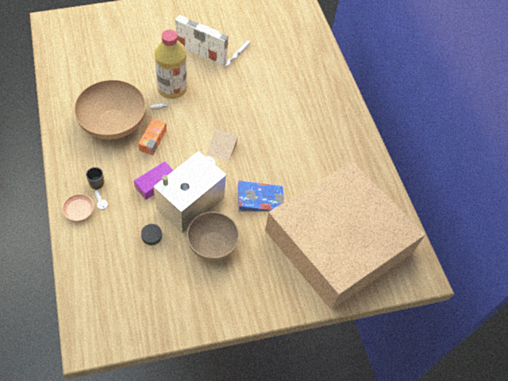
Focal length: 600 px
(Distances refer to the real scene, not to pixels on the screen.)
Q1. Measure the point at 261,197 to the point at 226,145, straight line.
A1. 128 millimeters

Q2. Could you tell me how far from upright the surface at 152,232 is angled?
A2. 90 deg

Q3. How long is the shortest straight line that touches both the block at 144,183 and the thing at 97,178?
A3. 56 millimeters

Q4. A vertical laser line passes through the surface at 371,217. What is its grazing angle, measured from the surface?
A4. 90 deg

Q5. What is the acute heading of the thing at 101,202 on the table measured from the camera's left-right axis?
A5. 70 deg

